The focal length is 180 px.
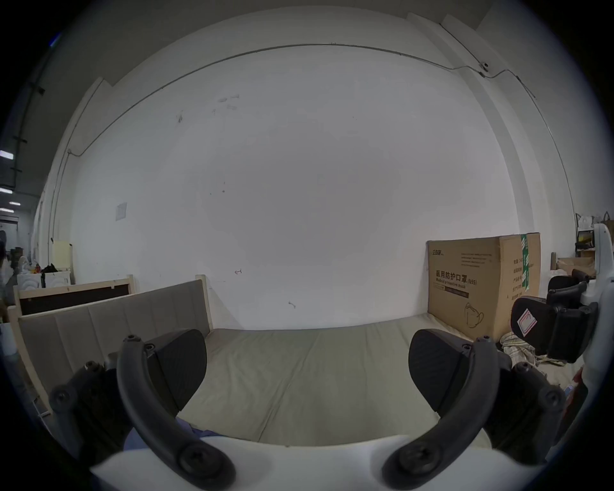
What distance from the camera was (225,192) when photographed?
1.11 m

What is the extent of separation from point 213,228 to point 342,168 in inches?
36.81

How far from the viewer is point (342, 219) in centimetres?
108.0

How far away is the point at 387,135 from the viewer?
1.07 m

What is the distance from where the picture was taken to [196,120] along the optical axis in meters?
1.14

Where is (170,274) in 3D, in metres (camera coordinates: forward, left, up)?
(1.120, 1.037, -0.210)

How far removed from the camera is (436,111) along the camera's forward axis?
102.9 centimetres

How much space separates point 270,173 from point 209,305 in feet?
3.23

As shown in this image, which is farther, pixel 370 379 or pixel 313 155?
pixel 313 155

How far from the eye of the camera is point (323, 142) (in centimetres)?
109.3

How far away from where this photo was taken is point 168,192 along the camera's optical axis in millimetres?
1135

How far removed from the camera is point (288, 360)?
708 mm

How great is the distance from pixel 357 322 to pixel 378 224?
629 millimetres

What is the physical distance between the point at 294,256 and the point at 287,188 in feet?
1.40

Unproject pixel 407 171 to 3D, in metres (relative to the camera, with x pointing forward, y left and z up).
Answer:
(1.062, -0.688, 0.519)

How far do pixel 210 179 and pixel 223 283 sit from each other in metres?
0.73

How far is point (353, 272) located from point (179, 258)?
47.64 inches

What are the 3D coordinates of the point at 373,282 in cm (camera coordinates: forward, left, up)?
(106.4, -40.6, -22.0)

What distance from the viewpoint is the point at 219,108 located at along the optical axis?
1134 mm

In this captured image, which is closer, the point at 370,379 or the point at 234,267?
the point at 370,379
